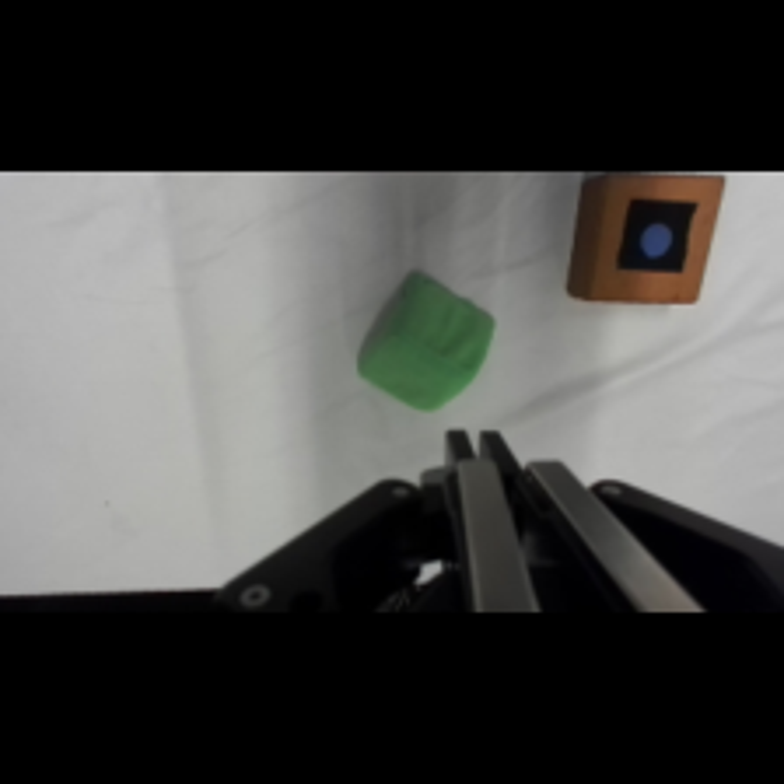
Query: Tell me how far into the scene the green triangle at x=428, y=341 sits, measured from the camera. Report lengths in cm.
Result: 33.6
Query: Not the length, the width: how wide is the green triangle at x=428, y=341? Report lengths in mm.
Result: 89
